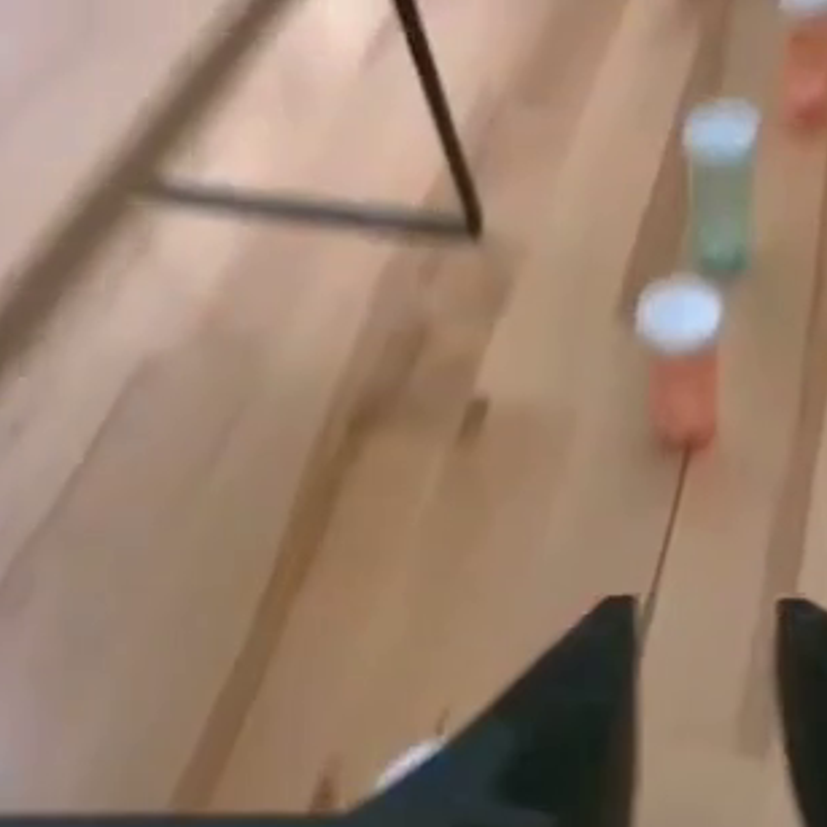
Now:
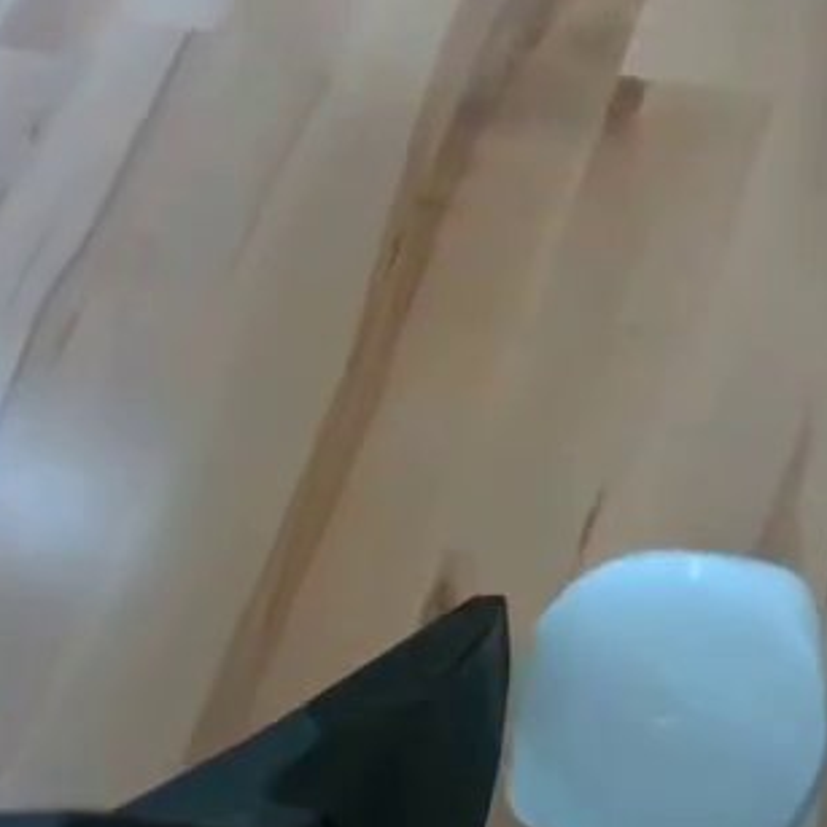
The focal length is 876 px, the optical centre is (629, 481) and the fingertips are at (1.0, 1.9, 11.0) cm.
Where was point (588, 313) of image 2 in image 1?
[444, 569]
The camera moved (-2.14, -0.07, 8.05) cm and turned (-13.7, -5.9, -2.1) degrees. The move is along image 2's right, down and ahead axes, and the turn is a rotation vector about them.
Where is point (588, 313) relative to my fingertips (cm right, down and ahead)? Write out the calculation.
Match in image 1: (444, 569)
Lens distortion: small
Corrected for the turn = (444, 569) rotated by (13.7, 5.9, 2.1) degrees = (537, 353)
Parallax in x = 537 − 588 = -51 px
Pixels from centre = 537 − 629 = -92 px
Depth = (focal length × move right − pixels from centre × move ahead) ÷ parallax = (876 × (-2.14) − (-92) × 8.05) ÷ (-51) = (-1874.64 − (-740.6)) ÷ (-51) = -1134.04 ÷ (-51) = 22.2 cm
Right of the camera = (x − centre x) × depth ÷ focal length = (588 − 629) × 22.2 ÷ 876 = -1.0 cm
Down from the camera = (y − centre y) × depth ÷ focal length = (313 − 481) × 22.2 ÷ 876 = -4.3 cm
Offset = (right, down, depth) − fingertips = (-1.0, -4.3, 22.2) − (1.0, 1.9, 11.0) = (-2.0, -6.2, 11.2) cm
Would the fingertips close on that exact spot? no
